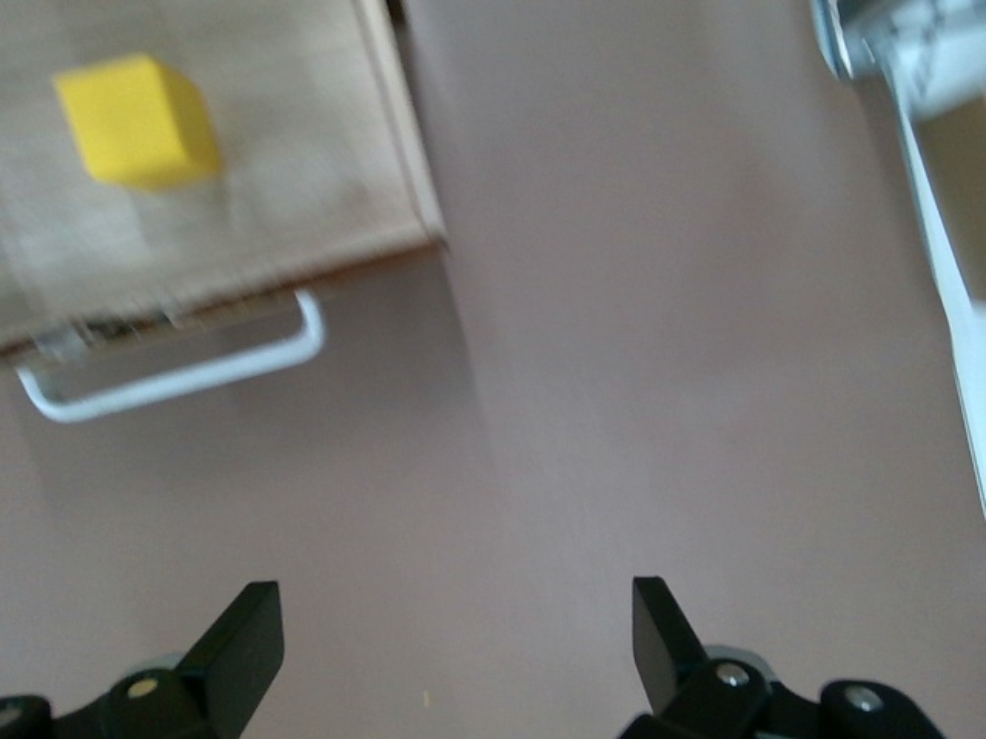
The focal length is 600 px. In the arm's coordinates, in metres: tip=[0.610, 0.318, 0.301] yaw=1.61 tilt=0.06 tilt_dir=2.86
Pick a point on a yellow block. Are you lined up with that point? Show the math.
Yellow block: pixel (139, 116)
Spot straight below the gripper: (472, 424)
Gap right in the picture ≈ -0.154 m
Gap up in the picture ≈ 0.175 m
Picture right, in the arm's axes = (cos(yaw), sin(yaw)) = (cos(1.61), sin(1.61)) = (-0.039, 0.999)
Picture up, in the arm's axes = (-sin(yaw), cos(yaw)) = (-0.999, -0.039)
Move = gap right * picture right + gap up * picture up = -0.154 * (-0.039, 0.999) + 0.175 * (-0.999, -0.039) = (-0.169, -0.161) m
Target = tip + move = (0.610, 0.318) + (-0.169, -0.161) = (0.441, 0.157) m
Distance to move = sqrt((-0.169)^2 + (-0.161)^2) = 0.233 m
Lined up (within 0.02 m)? 0.233 >= 0.02, so no
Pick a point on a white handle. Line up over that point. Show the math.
White handle: pixel (279, 354)
Spot straight below the gripper: (472, 424)
Gap right in the picture ≈ -0.146 m
Gap up in the picture ≈ 0.056 m
Picture right, in the arm's axes = (cos(yaw), sin(yaw)) = (cos(1.61), sin(1.61)) = (-0.039, 0.999)
Picture up, in the arm's axes = (-sin(yaw), cos(yaw)) = (-0.999, -0.039)
Move = gap right * picture right + gap up * picture up = -0.146 * (-0.039, 0.999) + 0.056 * (-0.999, -0.039) = (-0.050, -0.148) m
Target = tip + move = (0.610, 0.318) + (-0.050, -0.148) = (0.560, 0.170) m
Distance to move = sqrt((-0.050)^2 + (-0.148)^2) = 0.156 m
Lined up already (within 0.02 m)? 0.156 >= 0.02, so no
